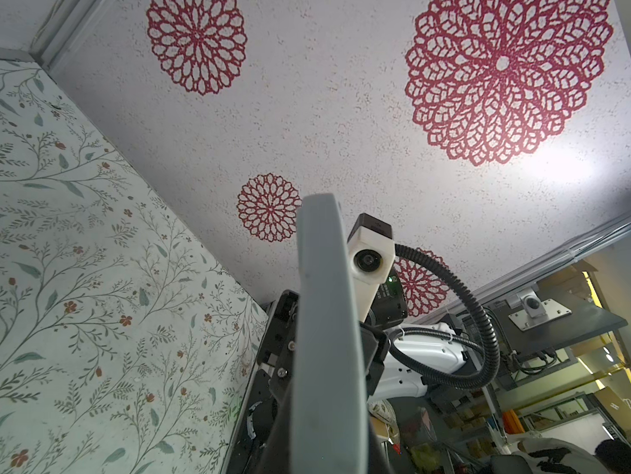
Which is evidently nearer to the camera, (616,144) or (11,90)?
(11,90)

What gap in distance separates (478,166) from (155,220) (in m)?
0.720

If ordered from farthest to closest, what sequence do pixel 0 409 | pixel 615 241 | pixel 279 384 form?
1. pixel 615 241
2. pixel 0 409
3. pixel 279 384

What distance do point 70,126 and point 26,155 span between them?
0.125 m

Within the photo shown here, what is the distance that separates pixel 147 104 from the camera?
0.657 metres

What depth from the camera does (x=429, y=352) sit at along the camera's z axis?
42.2cm

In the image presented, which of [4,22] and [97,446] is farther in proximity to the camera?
[4,22]

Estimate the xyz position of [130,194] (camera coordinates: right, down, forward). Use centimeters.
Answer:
(-38.0, -8.2, 60.1)

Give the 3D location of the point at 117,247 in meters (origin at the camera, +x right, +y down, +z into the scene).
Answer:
(-0.350, 0.016, 0.521)

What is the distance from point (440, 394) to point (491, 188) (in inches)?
17.34

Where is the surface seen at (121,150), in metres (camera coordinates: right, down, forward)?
(-0.468, -0.198, 0.706)

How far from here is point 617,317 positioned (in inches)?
23.25

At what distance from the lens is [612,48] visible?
531 mm

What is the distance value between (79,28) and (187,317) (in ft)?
1.972

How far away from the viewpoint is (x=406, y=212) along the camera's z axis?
704mm

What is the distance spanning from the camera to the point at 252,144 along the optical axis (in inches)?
26.46

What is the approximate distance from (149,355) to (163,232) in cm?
24.9

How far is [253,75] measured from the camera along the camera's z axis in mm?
612

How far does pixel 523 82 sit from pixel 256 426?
2.666 feet

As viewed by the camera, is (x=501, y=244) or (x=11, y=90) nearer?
(x=11, y=90)

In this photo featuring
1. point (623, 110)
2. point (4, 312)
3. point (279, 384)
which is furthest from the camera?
point (623, 110)

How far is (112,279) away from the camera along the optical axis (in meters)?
0.483

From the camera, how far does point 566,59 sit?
54.4cm
